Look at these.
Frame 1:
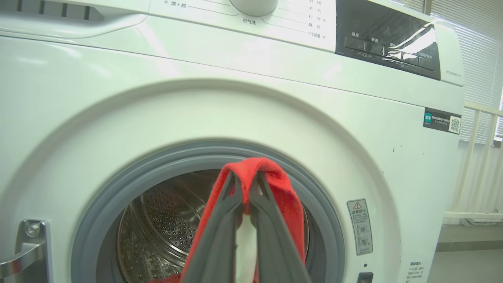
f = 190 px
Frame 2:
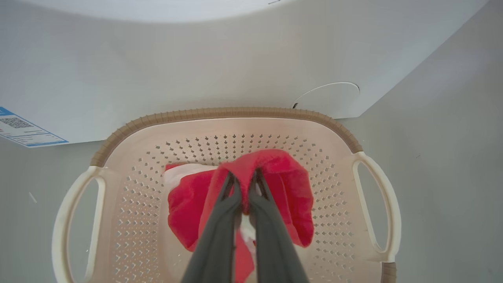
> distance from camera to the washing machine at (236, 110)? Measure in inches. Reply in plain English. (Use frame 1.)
The distance from the camera to the washing machine at (236, 110) is 8.8 inches.
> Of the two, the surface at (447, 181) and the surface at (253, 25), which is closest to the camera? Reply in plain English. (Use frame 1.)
Between the surface at (447, 181) and the surface at (253, 25), the one more in the foreground is the surface at (253, 25).
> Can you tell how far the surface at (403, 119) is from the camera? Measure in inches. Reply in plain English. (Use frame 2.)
The picture puts the surface at (403, 119) at a depth of 19.2 inches.
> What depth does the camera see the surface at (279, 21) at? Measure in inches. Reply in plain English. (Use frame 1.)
The depth at the surface at (279, 21) is 7.7 inches.
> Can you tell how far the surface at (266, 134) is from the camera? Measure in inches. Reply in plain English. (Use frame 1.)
The estimated depth of the surface at (266, 134) from the camera is 9.1 inches.
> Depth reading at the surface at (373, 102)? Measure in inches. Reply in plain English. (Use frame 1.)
The range from the camera to the surface at (373, 102) is 8.4 inches.
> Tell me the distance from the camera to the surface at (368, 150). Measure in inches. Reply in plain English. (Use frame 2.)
The surface at (368, 150) appears at a camera distance of 17.4 inches.
